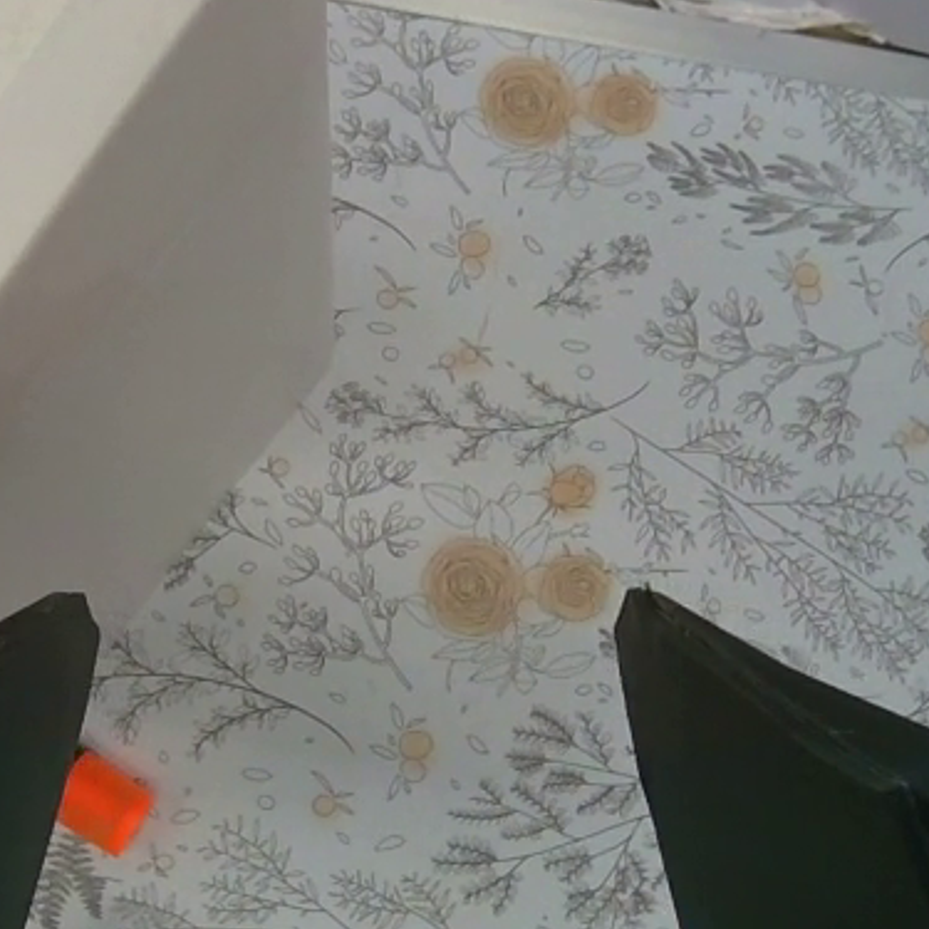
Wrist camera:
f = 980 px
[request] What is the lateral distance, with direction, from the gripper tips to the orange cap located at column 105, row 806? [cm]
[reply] 9.4 cm to the left
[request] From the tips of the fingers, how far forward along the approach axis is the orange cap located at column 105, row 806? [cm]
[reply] about 5.9 cm
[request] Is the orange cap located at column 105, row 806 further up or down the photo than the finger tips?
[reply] down
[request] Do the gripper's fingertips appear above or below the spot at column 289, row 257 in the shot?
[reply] below
